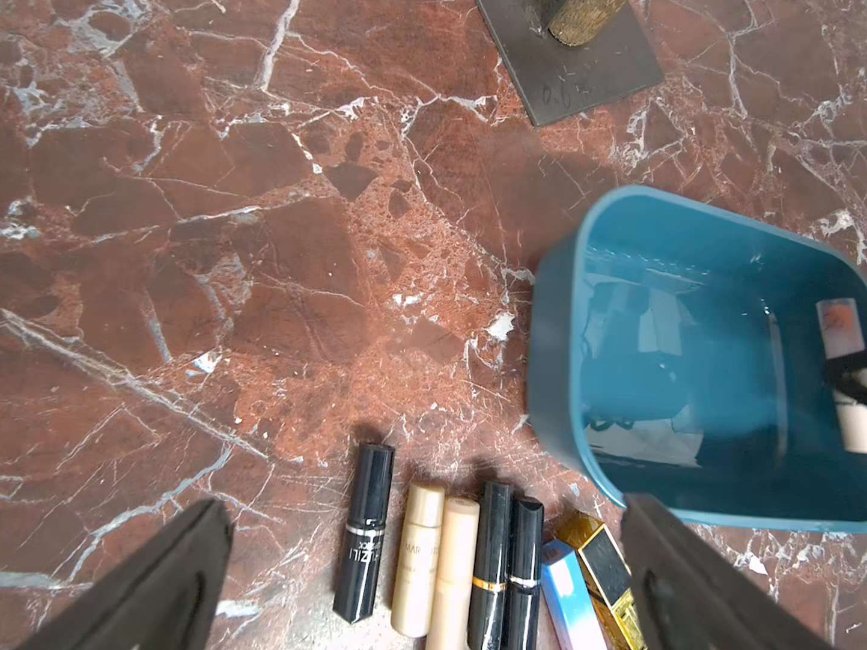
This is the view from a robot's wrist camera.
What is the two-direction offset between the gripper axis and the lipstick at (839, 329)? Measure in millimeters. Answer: right by 277 mm and down by 55 mm
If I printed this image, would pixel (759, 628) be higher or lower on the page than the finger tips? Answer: lower
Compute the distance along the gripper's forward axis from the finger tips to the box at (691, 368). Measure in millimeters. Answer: 179 mm
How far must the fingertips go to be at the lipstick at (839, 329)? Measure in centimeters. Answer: 32.8 cm
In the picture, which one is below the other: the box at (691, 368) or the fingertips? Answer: the fingertips
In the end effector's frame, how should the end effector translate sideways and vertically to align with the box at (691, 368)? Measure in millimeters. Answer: right by 199 mm and down by 96 mm
